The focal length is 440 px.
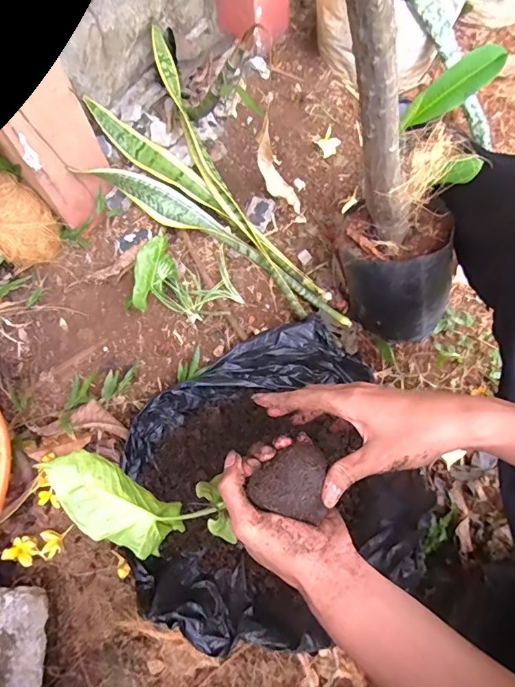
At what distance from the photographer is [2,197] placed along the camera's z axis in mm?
607

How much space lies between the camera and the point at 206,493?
1.249 feet

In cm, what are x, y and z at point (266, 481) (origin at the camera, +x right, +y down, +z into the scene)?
(0.7, 10.7, 34.3)

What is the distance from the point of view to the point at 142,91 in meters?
0.78

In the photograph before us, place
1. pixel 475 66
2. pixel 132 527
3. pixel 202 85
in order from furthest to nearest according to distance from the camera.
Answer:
pixel 202 85 > pixel 475 66 > pixel 132 527

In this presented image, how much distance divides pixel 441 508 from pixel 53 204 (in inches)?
28.23

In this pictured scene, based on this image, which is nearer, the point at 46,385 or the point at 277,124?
the point at 46,385

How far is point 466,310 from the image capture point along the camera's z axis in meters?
0.71

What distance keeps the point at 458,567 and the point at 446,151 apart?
1.725 ft

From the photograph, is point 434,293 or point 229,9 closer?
point 434,293

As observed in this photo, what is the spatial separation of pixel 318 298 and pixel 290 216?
15.8 cm

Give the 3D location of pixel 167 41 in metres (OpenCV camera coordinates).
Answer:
(-0.151, -0.510, 0.744)

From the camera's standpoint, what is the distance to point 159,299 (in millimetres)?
693

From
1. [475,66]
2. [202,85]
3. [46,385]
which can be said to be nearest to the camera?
[475,66]

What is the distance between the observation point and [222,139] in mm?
773

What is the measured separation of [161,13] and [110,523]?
0.80 meters

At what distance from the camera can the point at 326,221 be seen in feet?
2.45

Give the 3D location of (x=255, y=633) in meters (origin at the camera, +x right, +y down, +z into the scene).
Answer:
(-0.002, 0.342, 0.518)

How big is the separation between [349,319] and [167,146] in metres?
0.42

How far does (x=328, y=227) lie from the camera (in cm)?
73.4

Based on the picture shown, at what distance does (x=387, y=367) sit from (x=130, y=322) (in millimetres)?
414

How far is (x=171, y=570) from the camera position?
0.56 metres

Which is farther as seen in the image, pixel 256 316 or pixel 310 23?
pixel 310 23
